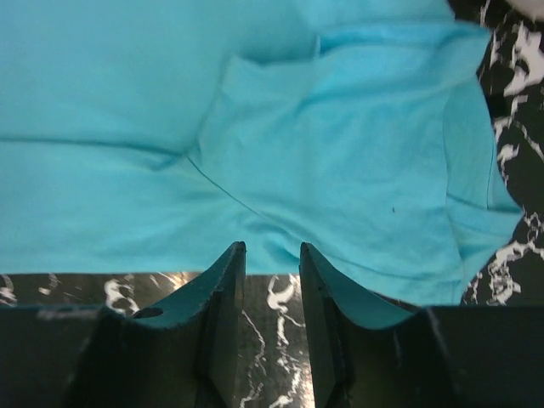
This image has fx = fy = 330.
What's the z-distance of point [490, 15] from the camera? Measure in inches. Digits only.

8

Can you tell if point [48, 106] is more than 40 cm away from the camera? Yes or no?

no

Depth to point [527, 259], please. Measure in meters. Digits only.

0.26

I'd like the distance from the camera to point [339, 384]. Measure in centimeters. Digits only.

6

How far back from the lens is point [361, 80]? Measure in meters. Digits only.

0.21

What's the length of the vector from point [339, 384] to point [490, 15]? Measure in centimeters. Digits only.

25

